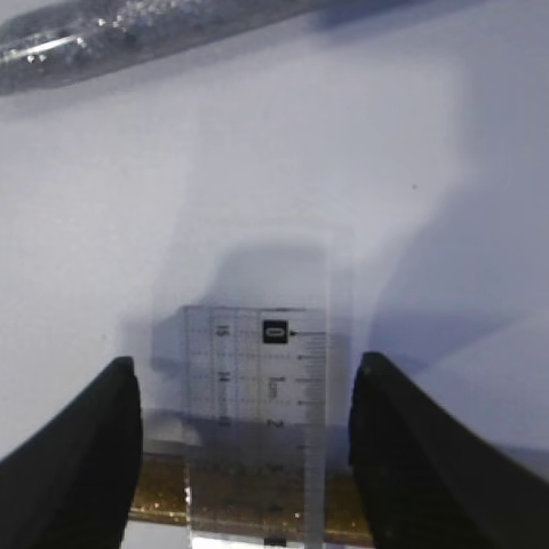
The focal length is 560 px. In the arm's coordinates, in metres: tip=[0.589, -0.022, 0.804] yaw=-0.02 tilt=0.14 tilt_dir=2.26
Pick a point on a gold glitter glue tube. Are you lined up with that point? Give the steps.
Gold glitter glue tube: at (161, 490)
Where the gripper would land: (242, 370)
Offset right in the picture ≈ -0.017 m
Offset up in the picture ≈ -0.028 m
Picture right, in the arm's axes = (cos(yaw), sin(yaw)) = (cos(-0.02), sin(-0.02)) = (1.000, -0.020)
Picture up, in the arm's axes = (-sin(yaw), cos(yaw)) = (0.020, 1.000)
Move = offset right · picture right + offset up · picture up = -0.017 · (1.000, -0.020) + (-0.028) · (0.020, 1.000) = (-0.018, -0.028) m
Goal = tip + move = (0.589, -0.022) + (-0.018, -0.028) = (0.571, -0.050) m
Distance to move = √((-0.018)² + (-0.028)²) = 0.033 m
Lined up (within 0.02 m)? 0.033 ≥ 0.02, so no
